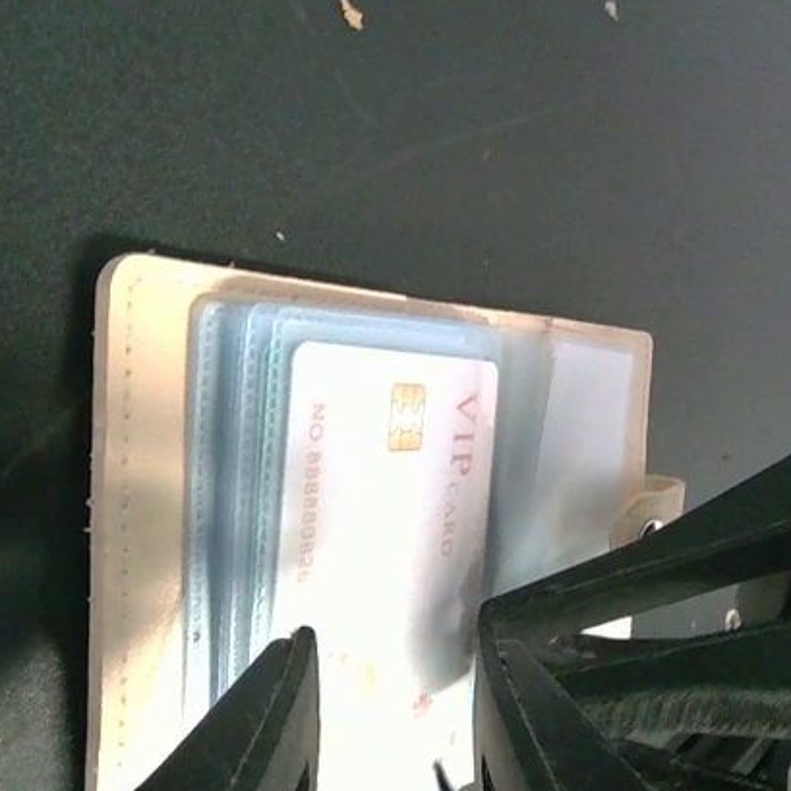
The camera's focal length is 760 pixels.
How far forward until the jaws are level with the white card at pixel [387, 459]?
approx. 1.6 in

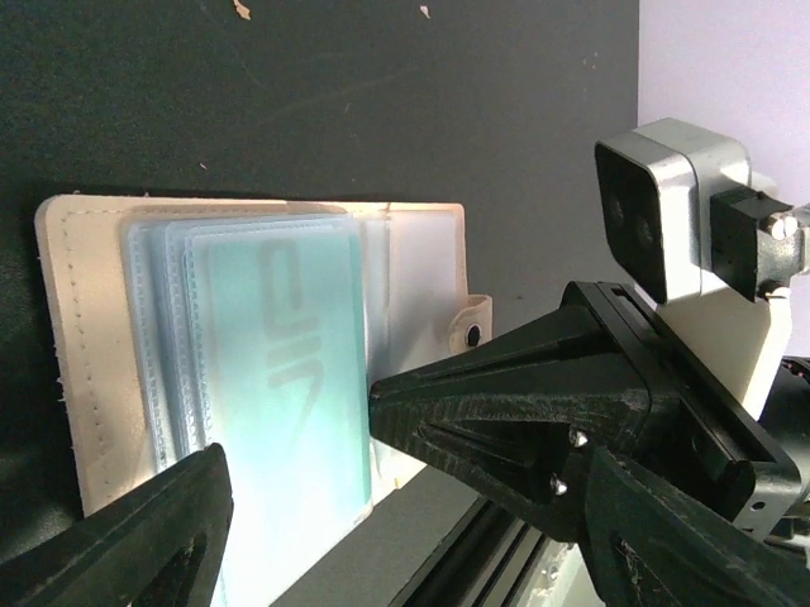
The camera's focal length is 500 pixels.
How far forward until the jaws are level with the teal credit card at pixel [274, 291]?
approx. 1.5 in

